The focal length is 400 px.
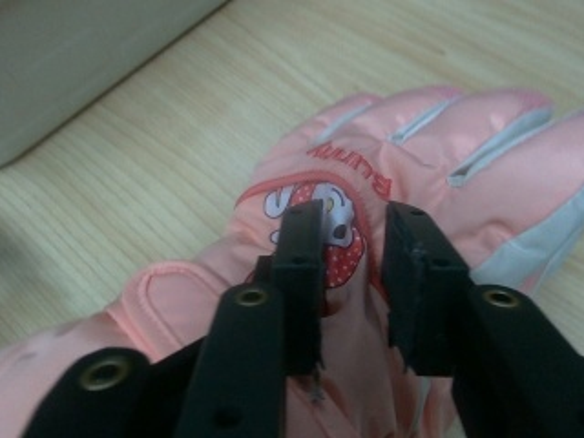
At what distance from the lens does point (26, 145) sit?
0.214 meters

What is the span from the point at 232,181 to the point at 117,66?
0.099 metres

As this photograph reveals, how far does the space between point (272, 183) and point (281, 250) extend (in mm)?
60

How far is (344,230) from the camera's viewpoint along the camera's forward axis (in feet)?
0.375

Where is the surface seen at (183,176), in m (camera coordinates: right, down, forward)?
(-0.056, -0.022, 0.209)

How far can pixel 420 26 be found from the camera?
25.1 cm

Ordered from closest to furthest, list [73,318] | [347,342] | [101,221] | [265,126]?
[347,342]
[73,318]
[101,221]
[265,126]

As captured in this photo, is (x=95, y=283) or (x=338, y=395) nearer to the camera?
(x=338, y=395)

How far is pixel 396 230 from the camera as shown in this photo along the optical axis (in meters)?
0.095

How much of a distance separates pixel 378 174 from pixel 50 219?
164 mm

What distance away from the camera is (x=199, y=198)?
0.663ft

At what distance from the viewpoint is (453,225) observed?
0.382 feet

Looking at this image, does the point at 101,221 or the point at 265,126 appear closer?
the point at 101,221

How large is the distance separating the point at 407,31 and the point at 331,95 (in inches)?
2.92

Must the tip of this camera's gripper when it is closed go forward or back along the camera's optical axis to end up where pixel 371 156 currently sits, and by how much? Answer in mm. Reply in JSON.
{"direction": "forward", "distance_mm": 27}

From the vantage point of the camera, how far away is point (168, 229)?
7.69 inches

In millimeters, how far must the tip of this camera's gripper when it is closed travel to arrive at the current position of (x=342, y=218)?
8

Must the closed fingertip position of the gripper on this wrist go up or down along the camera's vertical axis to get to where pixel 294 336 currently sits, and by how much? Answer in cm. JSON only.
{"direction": "down", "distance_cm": 1.7}

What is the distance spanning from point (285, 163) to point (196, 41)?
15.3 centimetres

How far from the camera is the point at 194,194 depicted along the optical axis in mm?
203

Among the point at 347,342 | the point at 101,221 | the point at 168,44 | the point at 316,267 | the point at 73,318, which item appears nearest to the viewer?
the point at 316,267

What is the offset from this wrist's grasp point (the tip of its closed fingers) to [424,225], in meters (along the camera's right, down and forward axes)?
(0.016, -0.005, -0.021)

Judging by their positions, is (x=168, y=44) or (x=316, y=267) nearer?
(x=316, y=267)

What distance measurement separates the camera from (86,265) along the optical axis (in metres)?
0.189

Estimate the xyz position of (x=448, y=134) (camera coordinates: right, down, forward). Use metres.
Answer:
(0.053, -0.029, 0.132)

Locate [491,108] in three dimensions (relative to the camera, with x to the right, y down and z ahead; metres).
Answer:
(0.067, -0.037, 0.129)
